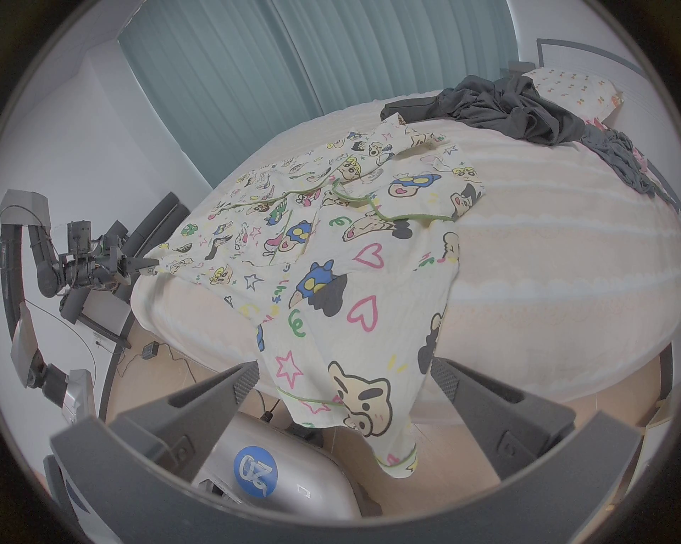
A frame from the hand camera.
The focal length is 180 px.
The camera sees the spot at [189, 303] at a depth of 23 cm.
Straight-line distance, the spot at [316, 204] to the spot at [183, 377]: 104 cm.
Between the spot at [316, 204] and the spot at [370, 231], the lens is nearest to the spot at [370, 231].
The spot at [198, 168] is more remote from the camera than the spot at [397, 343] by 160 cm.
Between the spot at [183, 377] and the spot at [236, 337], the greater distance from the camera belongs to the spot at [183, 377].
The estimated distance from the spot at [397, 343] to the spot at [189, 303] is 29 cm.
